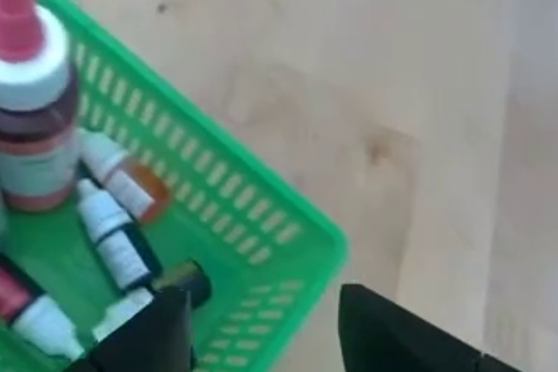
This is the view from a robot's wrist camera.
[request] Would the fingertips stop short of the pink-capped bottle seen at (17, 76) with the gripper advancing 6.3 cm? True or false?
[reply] false
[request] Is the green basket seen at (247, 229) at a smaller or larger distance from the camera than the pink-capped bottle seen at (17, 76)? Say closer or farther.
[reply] farther
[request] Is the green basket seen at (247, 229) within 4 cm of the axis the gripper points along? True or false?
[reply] true
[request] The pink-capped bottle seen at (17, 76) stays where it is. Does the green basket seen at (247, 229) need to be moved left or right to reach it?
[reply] left
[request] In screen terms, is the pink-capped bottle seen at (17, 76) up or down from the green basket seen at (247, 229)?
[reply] up
